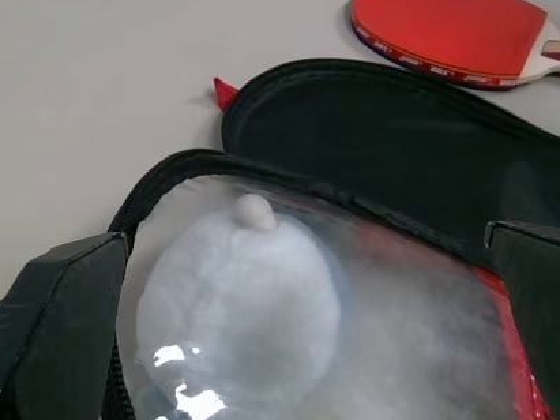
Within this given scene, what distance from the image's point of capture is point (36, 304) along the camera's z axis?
6.8cm

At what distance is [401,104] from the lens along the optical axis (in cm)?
32.8

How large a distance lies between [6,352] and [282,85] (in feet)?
0.900

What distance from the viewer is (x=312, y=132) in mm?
295

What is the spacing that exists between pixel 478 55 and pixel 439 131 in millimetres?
94

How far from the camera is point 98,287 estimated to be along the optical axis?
87mm

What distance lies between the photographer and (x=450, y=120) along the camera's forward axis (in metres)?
0.324

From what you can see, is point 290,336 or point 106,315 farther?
point 290,336

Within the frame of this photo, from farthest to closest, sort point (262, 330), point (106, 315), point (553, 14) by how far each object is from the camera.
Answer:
1. point (553, 14)
2. point (262, 330)
3. point (106, 315)

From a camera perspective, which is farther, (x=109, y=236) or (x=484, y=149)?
(x=484, y=149)

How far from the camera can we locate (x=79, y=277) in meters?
0.078

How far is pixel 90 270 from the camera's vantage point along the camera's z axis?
0.083 meters

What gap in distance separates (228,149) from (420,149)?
0.110 m

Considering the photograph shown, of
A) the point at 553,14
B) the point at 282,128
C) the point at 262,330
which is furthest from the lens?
the point at 553,14

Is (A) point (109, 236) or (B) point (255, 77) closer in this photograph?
(A) point (109, 236)

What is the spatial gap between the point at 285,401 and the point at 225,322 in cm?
2.8

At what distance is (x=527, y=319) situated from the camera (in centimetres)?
9.3

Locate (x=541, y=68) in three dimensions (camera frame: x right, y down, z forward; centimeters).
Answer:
(17.8, -9.7, 36.9)

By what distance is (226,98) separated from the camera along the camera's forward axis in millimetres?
308

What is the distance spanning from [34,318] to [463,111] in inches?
12.10

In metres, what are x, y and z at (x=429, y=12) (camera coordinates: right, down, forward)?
(0.113, -0.150, 0.405)

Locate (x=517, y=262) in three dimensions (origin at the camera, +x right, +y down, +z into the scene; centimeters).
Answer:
(4.1, 0.9, 9.6)

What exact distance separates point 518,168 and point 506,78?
0.290ft
